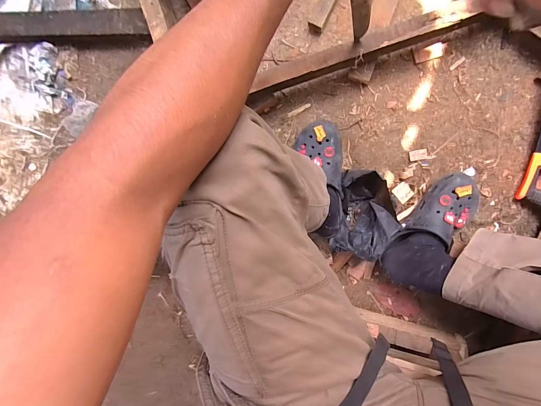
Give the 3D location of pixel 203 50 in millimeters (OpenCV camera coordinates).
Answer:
(-39, -93, 193)

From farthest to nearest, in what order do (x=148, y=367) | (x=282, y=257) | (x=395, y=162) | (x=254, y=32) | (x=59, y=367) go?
(x=148, y=367), (x=395, y=162), (x=282, y=257), (x=254, y=32), (x=59, y=367)

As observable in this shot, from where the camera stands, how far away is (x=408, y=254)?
0.579 metres

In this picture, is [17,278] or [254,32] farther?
[254,32]

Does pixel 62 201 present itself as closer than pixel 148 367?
Yes

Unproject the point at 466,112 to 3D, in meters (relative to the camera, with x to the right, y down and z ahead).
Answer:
(0.418, -0.193, 0.615)

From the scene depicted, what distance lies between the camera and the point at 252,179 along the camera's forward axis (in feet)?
0.809

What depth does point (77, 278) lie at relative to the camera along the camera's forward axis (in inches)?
5.20

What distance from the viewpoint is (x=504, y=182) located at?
0.605m

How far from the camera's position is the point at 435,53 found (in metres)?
0.616

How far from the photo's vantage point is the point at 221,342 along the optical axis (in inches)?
10.87

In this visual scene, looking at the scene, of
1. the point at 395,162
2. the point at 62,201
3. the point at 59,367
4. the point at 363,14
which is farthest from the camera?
the point at 395,162

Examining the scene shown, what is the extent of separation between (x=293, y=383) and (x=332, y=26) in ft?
2.229

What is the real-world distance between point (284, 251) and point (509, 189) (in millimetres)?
601

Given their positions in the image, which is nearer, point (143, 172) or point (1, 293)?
point (1, 293)

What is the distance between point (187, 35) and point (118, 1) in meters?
0.750

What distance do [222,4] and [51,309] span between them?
0.201 meters

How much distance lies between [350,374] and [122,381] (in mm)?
776

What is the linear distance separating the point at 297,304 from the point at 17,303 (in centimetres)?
21.8

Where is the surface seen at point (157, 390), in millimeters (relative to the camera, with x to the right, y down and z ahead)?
(-288, 489, 842)

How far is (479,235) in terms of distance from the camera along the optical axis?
52.6cm

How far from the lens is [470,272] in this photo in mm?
497

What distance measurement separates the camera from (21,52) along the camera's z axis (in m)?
0.821
